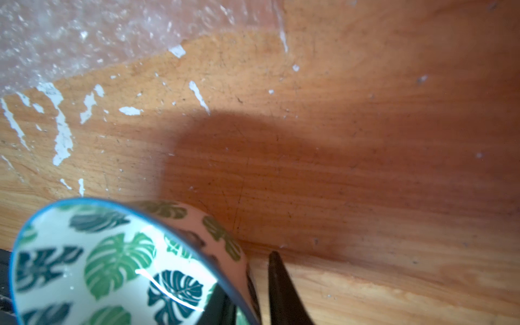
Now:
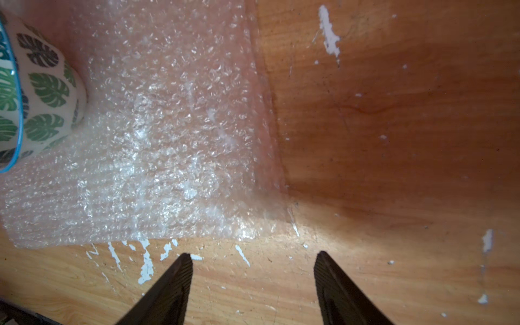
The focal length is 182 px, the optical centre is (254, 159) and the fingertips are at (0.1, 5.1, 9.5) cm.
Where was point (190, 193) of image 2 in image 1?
out of view
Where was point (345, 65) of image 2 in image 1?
out of view
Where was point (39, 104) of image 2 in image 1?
out of view
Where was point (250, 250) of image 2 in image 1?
[211, 88]
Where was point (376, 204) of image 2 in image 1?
out of view
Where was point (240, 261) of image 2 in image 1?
[197, 109]
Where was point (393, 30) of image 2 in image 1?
out of view
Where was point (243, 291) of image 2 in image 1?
[200, 156]
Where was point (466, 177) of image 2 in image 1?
out of view
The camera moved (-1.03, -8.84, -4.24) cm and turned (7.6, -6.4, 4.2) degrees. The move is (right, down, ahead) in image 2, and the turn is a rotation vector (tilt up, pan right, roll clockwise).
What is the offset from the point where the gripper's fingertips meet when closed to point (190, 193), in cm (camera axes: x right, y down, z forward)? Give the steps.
Same point in image 1: out of view, so can't triangulate
Depth ≈ 14.9 cm
Right of the camera ≈ -5.3 cm
Down from the camera ≈ 2.6 cm
From the fingertips = (right, down, depth) - fingertips = (-5.3, 2.6, 14.9) - (0.1, 5.1, 9.5) = (-5.4, -2.5, 5.4) cm
Would closing now pinch that exact spot? no
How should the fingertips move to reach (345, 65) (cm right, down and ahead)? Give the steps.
Same point in image 1: out of view, so can't triangulate
Depth ≈ 10.7 cm
Right of the camera ≈ 5.3 cm
Down from the camera ≈ -5.2 cm
From the fingertips = (right, down, depth) - fingertips = (5.3, -5.2, 10.7) - (0.1, 5.1, 9.5) = (5.2, -10.3, 1.2) cm
Would closing now pinch that exact spot? no
